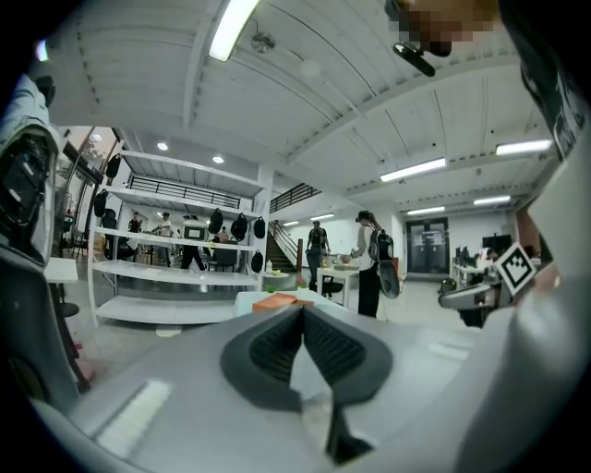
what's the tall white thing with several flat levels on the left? It's a shelving rack with black bags or similar dark items hanging from it.
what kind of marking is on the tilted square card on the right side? It has a black and white fiducial-style pattern with a white border.
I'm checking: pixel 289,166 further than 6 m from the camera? No.
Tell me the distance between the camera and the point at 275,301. 0.69 m.
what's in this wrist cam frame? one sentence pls A fisheye view past a dark gripper into a bright workshop-like room with white shelves, a few people standing around tables, and ceiling strip lights.
